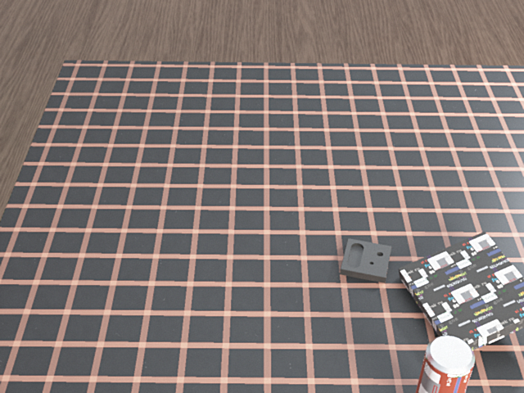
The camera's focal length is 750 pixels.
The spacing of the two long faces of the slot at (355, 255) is 1.9 cm.
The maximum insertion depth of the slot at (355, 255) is 0.6 cm.
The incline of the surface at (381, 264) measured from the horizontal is 0°.
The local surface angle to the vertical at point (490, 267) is 76°.
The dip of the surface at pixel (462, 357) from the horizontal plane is 0°.
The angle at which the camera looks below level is 40°.
